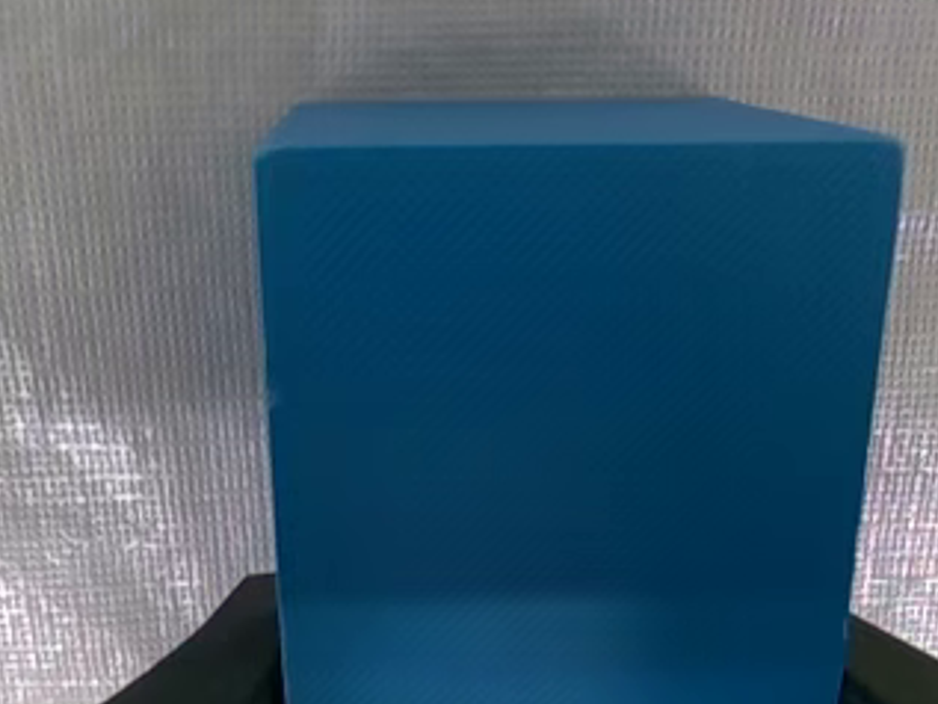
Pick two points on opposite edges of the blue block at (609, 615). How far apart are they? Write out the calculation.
Real span ~ 3.8 cm
Endpoints: (279, 618), (847, 614)
Span in pixels = sqrt((847 - 279)**2 + (618 - 614)**2) = 568 px
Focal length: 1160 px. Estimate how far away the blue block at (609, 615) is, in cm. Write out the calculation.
Depth = focal length * real span / span in pixels = 1160 * 3.8 / 568 = 7.8 cm
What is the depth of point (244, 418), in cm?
12.0
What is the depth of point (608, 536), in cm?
7.6
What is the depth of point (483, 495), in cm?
7.5
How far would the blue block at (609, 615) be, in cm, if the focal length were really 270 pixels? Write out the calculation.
Depth = focal length * real span / span in pixels = 270 * 3.8 / 568 = 1.8 cm
